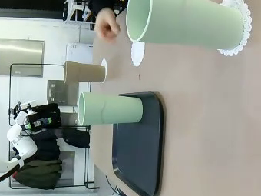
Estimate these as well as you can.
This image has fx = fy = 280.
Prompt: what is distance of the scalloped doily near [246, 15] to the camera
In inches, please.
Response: roughly 15.1 in

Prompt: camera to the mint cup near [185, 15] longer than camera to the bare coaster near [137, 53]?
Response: nope

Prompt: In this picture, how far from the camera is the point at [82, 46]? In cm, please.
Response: roughly 437.1 cm

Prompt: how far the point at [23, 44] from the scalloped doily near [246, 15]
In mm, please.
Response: roughly 4337 mm

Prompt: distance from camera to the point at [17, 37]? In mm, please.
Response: roughly 4191 mm

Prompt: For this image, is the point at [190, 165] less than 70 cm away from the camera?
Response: yep

